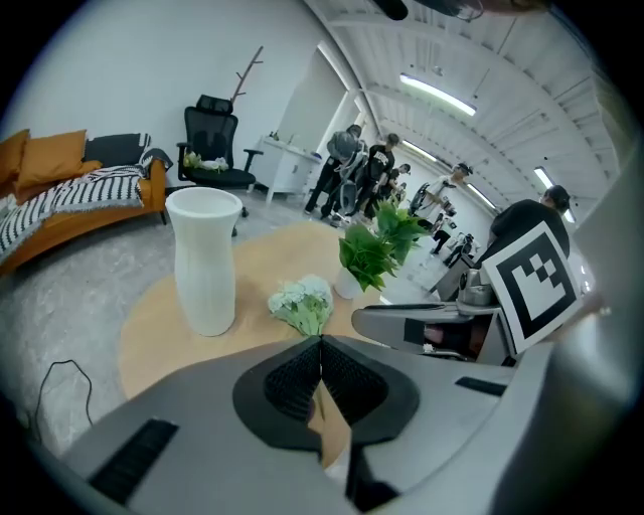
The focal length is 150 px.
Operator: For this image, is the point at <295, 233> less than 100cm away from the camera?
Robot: yes
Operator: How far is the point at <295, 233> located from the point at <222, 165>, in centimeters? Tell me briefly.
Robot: Approximately 100.1cm.
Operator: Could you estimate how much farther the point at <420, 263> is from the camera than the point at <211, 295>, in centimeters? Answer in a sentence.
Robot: It's 260.5cm deeper.
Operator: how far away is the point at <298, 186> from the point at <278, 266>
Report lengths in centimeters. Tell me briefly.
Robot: Roughly 223.2cm.
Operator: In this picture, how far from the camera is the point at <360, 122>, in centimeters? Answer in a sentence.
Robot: The depth is 331.7cm.
